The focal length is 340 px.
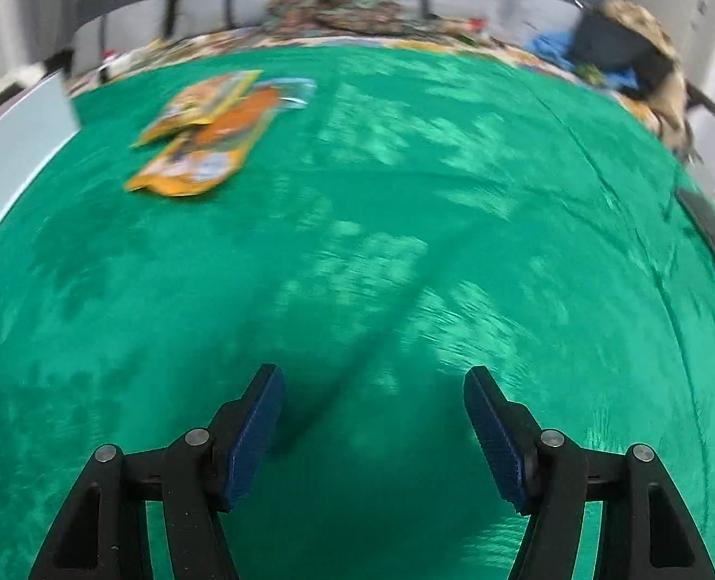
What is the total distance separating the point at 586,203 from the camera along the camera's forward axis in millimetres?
184

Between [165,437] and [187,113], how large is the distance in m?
0.240

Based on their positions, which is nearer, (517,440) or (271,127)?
(517,440)

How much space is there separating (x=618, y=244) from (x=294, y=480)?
216 mm

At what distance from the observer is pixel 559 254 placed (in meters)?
0.155

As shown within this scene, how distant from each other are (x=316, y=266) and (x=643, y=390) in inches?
6.56

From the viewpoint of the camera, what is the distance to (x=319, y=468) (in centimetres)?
9.9

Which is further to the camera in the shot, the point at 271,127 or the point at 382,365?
the point at 271,127

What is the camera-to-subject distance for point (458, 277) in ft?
0.476

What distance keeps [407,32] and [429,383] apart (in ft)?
3.128

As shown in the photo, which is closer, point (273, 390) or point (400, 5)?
point (273, 390)

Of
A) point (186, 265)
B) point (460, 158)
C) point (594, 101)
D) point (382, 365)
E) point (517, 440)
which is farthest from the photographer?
point (594, 101)

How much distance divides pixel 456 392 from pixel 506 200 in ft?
0.402

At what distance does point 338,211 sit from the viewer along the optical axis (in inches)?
6.67

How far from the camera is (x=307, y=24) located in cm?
75.3

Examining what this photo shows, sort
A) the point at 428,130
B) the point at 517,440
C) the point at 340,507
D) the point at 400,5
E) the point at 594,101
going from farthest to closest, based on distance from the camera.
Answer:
the point at 400,5
the point at 594,101
the point at 428,130
the point at 340,507
the point at 517,440

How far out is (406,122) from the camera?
23.3cm

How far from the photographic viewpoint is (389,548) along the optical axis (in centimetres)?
8.3

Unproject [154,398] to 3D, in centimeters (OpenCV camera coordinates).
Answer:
(-8.0, 4.3, 11.0)

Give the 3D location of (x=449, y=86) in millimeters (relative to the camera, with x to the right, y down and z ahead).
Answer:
(94, -212, 294)

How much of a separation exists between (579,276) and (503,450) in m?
0.118

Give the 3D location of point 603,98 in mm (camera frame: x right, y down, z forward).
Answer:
(401, -315, 373)

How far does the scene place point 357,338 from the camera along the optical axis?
128 mm
